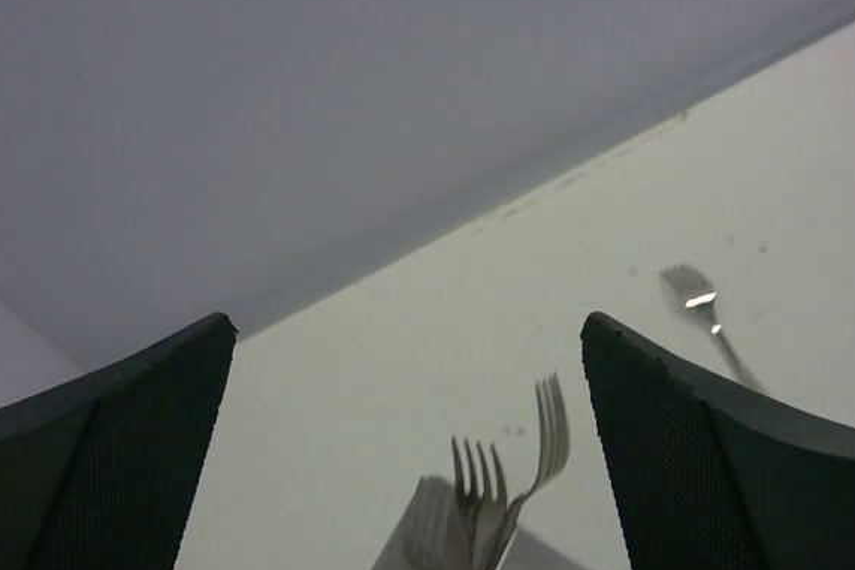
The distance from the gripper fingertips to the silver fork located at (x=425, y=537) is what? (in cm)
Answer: 16.9 cm
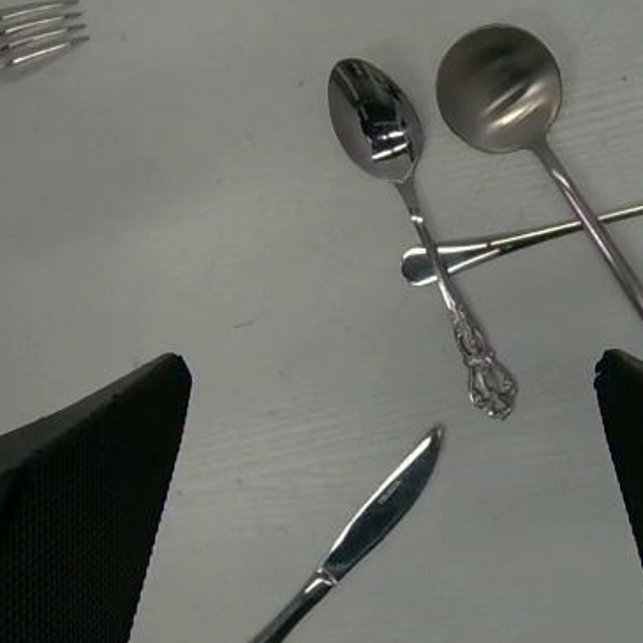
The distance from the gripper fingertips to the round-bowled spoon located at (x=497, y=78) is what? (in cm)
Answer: 15.0 cm
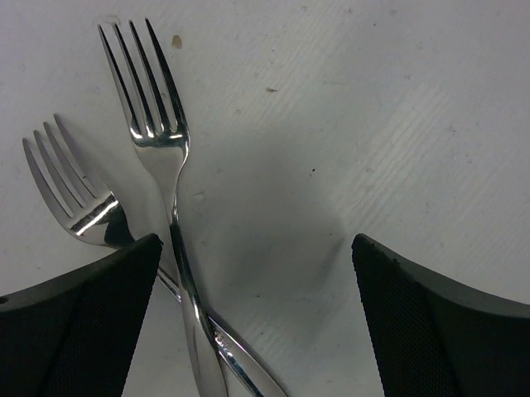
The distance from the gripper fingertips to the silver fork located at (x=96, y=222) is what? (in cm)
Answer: 7.5 cm
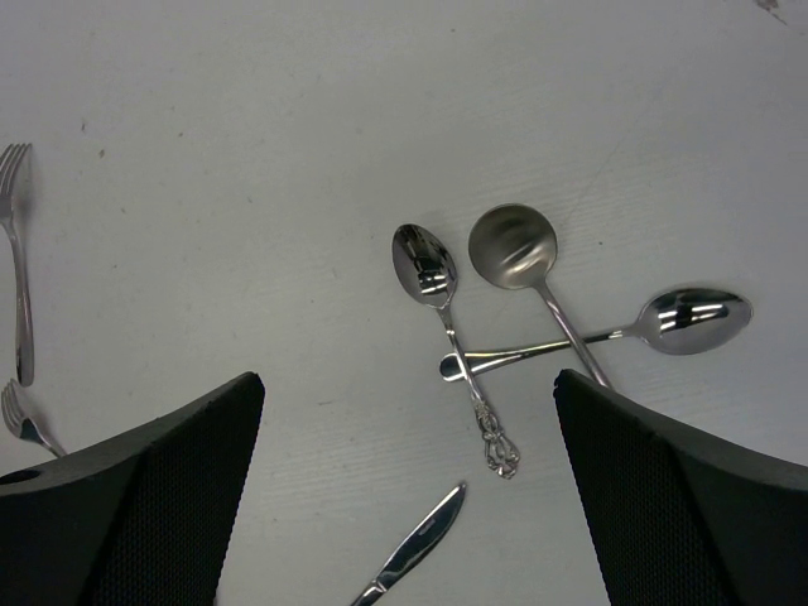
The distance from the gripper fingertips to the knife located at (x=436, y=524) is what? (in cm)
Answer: 20.5 cm
